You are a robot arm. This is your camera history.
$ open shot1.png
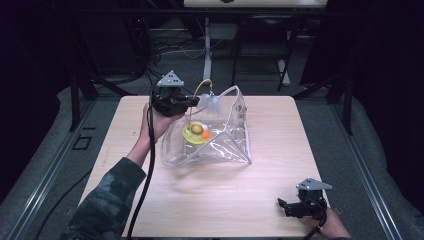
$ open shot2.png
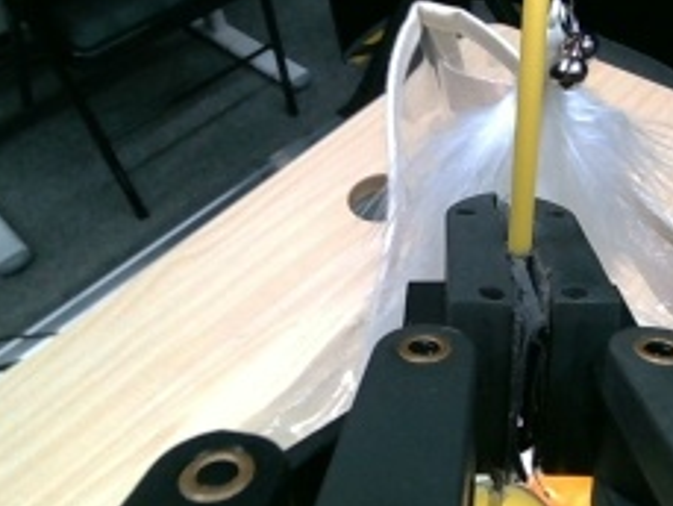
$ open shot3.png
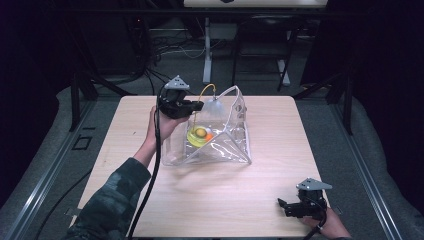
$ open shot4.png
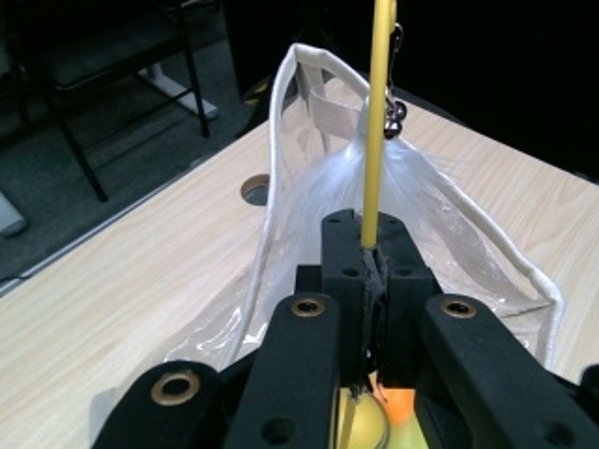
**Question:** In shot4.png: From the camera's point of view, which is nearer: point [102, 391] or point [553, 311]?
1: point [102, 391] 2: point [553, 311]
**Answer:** 2

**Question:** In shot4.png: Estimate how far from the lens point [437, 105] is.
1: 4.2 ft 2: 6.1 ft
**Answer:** 1

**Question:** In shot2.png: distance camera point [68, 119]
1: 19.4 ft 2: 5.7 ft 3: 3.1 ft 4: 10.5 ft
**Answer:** 2

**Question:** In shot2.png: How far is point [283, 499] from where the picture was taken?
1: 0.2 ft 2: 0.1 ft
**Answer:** 1

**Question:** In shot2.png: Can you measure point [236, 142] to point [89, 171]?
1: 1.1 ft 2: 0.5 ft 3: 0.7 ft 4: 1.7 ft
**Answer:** 1

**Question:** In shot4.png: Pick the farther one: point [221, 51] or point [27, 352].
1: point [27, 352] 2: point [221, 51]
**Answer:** 2

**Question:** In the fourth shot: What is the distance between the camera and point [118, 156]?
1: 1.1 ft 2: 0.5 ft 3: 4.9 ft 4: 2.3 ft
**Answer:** 3

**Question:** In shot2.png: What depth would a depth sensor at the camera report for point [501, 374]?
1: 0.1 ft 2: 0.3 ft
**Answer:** 2

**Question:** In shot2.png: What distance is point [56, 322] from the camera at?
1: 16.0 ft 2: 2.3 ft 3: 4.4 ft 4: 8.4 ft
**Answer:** 3

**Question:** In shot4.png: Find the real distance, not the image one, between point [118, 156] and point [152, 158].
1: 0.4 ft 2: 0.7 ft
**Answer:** 1

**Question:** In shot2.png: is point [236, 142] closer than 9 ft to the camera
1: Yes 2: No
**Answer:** 1

